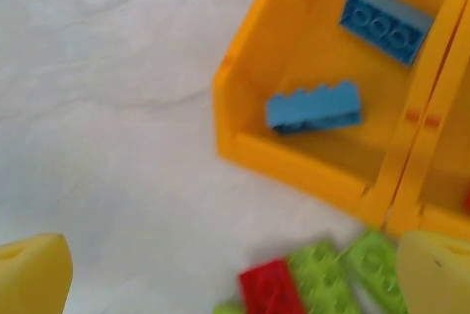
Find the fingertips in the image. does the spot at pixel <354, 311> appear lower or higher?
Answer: Lower
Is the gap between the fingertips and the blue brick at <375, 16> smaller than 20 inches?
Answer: Yes
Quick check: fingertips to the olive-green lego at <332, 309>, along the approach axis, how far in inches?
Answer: 3.5 inches
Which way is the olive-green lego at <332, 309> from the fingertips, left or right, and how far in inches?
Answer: Right 2.5 inches
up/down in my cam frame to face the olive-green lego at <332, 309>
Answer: Down
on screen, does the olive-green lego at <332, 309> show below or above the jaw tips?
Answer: Below
